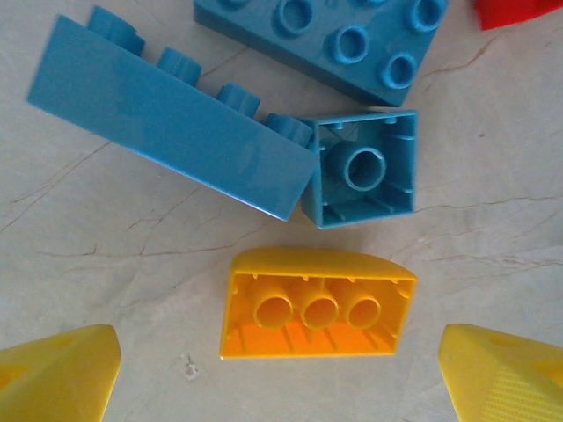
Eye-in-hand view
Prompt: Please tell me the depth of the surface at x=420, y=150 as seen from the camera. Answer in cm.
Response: I'd estimate 12.8 centimeters.

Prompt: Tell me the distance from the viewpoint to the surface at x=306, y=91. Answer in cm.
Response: Around 11.2 centimeters.

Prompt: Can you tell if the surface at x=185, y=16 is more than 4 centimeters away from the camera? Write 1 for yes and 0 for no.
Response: 1

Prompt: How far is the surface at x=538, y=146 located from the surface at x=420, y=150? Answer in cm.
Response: My estimate is 5.5 centimeters.

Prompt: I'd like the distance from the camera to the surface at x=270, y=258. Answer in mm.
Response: About 113 millimeters.

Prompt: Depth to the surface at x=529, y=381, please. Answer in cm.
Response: The depth is 6.2 centimeters.

